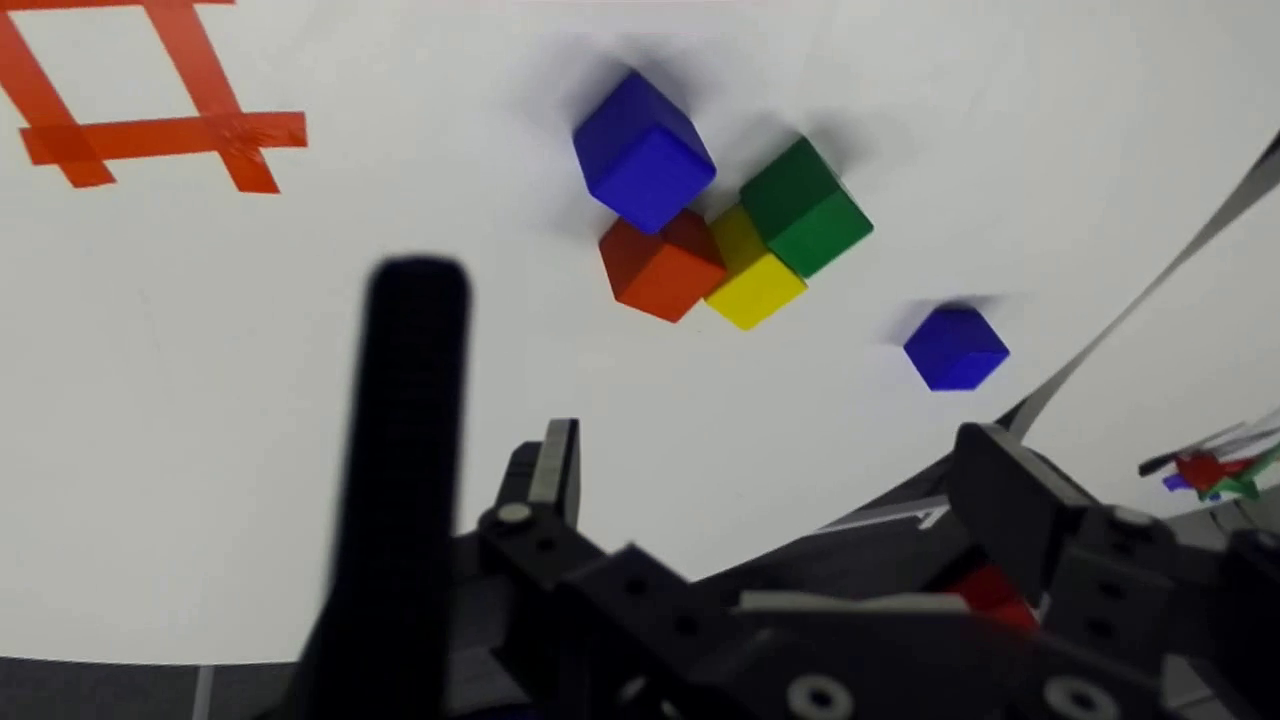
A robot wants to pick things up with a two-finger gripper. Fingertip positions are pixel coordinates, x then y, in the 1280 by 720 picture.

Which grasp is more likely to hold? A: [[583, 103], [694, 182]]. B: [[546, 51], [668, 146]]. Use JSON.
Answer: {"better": "A", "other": "finger_hits_object"}

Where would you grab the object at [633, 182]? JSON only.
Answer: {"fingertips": [[595, 209], [689, 78]]}

